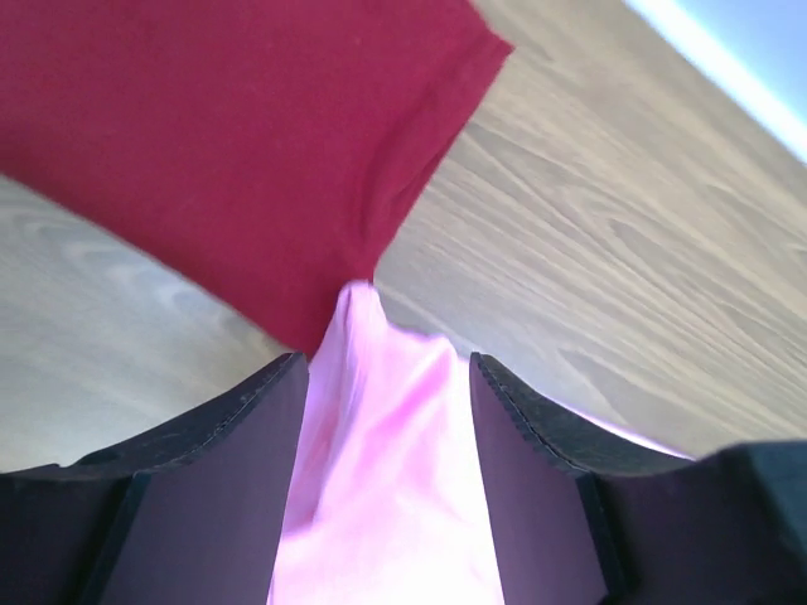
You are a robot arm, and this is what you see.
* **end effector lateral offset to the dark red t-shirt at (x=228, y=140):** Left: 8.4 centimeters
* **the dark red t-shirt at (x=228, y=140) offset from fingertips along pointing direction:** 14.2 centimeters
